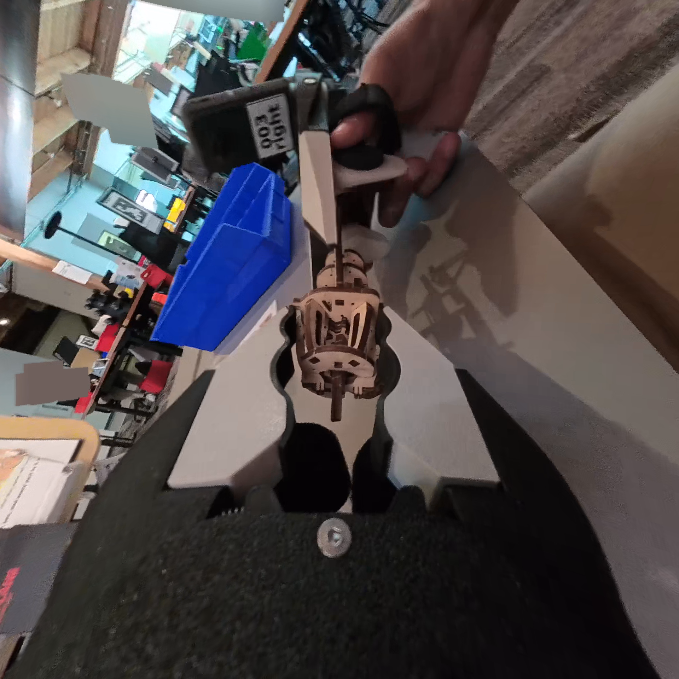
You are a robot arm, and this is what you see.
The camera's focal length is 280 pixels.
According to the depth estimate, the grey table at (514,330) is 14.6 cm from the camera.
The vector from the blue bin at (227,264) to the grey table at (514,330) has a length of 36.1 cm.
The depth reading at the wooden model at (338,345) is 11.3 cm.
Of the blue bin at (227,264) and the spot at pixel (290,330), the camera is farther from the blue bin at (227,264).
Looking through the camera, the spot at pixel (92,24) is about 462.6 cm away.
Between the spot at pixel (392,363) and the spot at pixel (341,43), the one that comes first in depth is the spot at pixel (392,363).
